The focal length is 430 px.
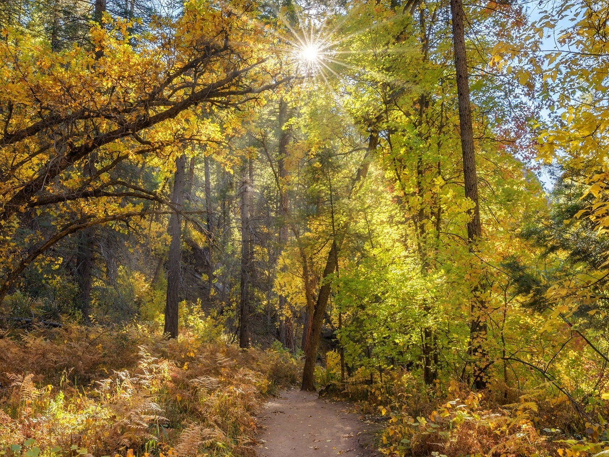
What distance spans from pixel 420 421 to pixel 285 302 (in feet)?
57.9

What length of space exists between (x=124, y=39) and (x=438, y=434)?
7.71 metres

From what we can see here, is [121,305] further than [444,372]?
Yes

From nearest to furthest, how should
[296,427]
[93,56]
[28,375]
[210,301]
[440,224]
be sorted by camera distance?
[28,375]
[93,56]
[296,427]
[440,224]
[210,301]

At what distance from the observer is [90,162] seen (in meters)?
8.74

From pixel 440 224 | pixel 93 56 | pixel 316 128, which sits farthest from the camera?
pixel 316 128

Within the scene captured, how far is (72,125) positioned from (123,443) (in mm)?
5552

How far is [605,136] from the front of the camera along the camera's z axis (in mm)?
3473

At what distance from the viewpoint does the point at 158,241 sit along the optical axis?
27.9 meters

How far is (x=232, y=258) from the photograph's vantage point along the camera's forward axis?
22306 millimetres

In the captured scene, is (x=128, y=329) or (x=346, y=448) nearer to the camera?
(x=346, y=448)

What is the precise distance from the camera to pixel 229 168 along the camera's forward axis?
9368 millimetres

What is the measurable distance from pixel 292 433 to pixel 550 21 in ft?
24.6

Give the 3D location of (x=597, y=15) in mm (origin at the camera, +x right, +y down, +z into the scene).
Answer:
(2353, -1709, 3575)

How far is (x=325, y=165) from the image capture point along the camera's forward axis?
12.6 metres

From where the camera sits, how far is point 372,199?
40.8 ft

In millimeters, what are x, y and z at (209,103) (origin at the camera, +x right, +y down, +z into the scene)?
(-1875, -2439, 8404)

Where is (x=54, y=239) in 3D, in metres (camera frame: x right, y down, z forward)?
(-5.27, 0.24, 8.83)

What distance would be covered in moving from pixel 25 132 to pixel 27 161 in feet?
1.78

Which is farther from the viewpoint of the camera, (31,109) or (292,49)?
(292,49)

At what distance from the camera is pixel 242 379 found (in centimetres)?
981

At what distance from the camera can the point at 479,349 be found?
713 centimetres

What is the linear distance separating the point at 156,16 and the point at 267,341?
2087cm
